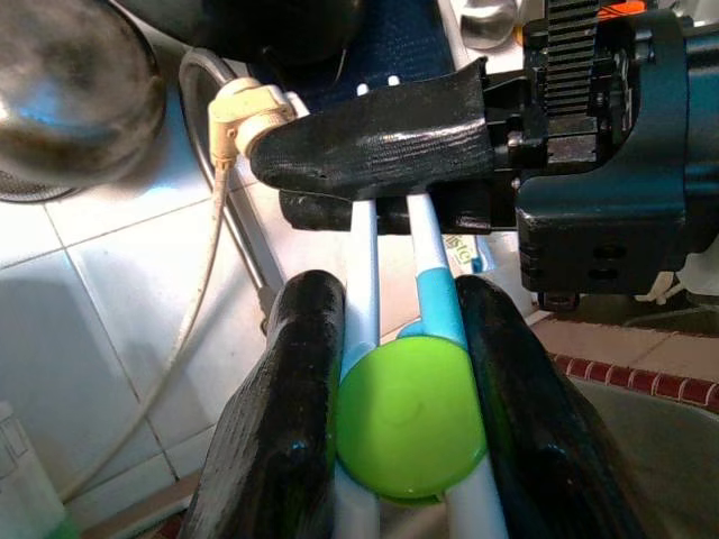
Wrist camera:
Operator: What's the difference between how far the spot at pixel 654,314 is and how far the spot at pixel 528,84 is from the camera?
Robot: Depth-wise, the spot at pixel 654,314 exceeds the spot at pixel 528,84 by 54 centimeters.
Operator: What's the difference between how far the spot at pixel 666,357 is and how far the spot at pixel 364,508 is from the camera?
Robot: Depth-wise, the spot at pixel 666,357 exceeds the spot at pixel 364,508 by 31 centimeters.
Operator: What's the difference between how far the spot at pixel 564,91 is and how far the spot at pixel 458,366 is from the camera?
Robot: Depth-wise, the spot at pixel 564,91 exceeds the spot at pixel 458,366 by 2 centimeters.
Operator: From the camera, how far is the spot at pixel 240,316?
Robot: Relative to the camera, the spot at pixel 240,316 sits at a depth of 52 centimeters.
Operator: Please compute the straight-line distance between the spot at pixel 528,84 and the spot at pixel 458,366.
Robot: The distance from the spot at pixel 528,84 to the spot at pixel 458,366 is 7 centimeters.
